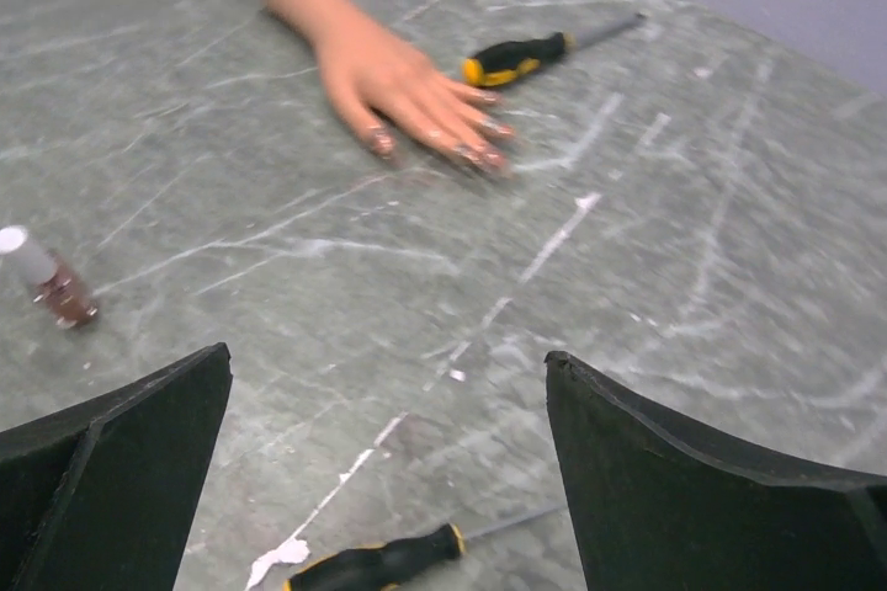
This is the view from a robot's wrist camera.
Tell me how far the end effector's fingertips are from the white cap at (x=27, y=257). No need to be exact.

22cm

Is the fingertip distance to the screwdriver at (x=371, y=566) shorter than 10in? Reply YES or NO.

YES

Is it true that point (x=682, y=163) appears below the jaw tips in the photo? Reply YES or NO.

NO

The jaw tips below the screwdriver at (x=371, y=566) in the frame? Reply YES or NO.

NO

